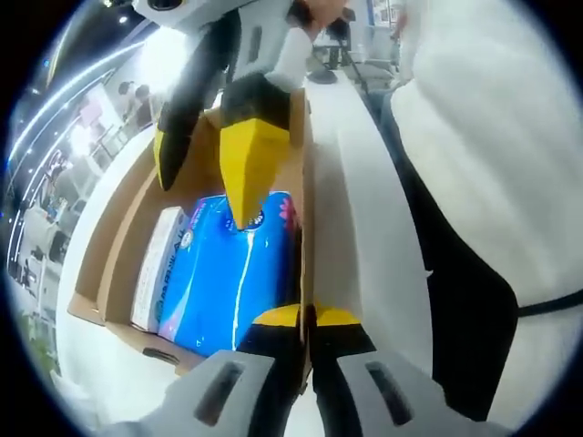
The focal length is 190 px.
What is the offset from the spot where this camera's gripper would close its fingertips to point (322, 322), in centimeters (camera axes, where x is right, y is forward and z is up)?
(1.2, -4.3, 0.4)

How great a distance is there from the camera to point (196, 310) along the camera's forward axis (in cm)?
10.6

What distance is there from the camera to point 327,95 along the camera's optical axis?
38.9 centimetres

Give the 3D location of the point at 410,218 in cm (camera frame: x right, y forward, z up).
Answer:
(11.9, 18.9, 0.4)

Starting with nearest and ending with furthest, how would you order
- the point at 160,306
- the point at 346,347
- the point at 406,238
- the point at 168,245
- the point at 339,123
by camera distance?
the point at 346,347, the point at 160,306, the point at 168,245, the point at 406,238, the point at 339,123

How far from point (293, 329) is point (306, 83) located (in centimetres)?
60.5

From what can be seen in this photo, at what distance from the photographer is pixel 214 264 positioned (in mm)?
123

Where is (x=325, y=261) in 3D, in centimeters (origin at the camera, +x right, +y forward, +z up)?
(2.2, 18.0, -3.7)

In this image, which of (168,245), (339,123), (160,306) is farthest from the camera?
(339,123)

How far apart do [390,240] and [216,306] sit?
0.166 meters

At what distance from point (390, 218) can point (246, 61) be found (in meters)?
0.191

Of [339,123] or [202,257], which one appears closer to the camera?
[202,257]

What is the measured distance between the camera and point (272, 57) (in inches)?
2.12

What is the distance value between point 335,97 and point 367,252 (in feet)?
1.220

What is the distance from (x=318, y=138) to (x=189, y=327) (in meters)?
0.295

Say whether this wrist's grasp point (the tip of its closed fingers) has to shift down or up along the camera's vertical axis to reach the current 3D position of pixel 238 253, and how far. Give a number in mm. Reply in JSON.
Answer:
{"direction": "up", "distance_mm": 30}

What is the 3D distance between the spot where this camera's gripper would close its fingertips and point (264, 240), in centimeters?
4.5

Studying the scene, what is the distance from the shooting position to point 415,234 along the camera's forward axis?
0.178m

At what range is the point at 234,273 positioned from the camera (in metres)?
0.117

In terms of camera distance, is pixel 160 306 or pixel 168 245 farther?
pixel 168 245

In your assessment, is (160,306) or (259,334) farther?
(160,306)

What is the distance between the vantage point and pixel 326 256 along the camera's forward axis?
0.601 ft

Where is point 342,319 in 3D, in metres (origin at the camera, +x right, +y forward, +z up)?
(0.019, 0.084, -0.047)

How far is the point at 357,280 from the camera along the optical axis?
0.166m

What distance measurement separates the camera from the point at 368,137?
27.2 centimetres

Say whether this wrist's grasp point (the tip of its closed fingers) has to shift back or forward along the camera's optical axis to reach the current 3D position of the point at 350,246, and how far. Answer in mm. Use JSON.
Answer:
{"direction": "forward", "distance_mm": 61}

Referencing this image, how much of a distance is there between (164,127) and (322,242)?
17.4 centimetres
